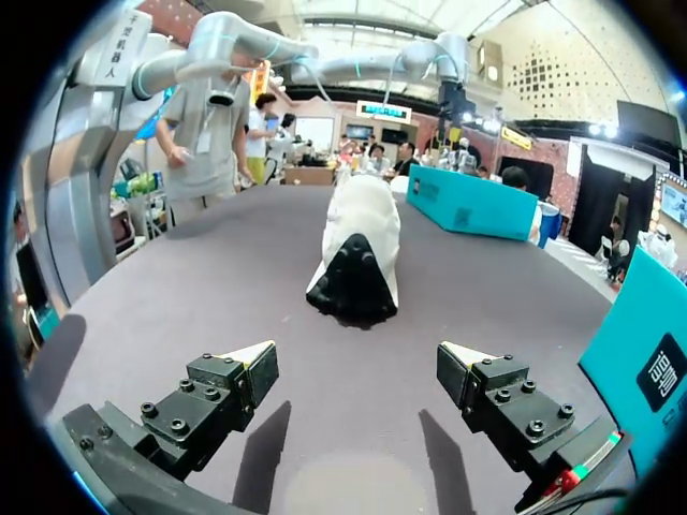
Measure the spot at (296,374) to the spot at (480,208), straight line. Answer in millimetres. Number only. -> 522
Give the 3D distance separating the spot at (361,132) and the spot at (315,121). Answer in millimetres. Number only. -> 1436
How far does the camera sit from the spot at (315,121)? Answer in millimetres. Number only. -> 5664
If I drew a straight line from the spot at (278,253) to the spot at (430,395), how long would it be? Answer in millimetres. Number only. -> 268
Is the separation between the spot at (278,253) and the camera under 480mm? -> Yes.
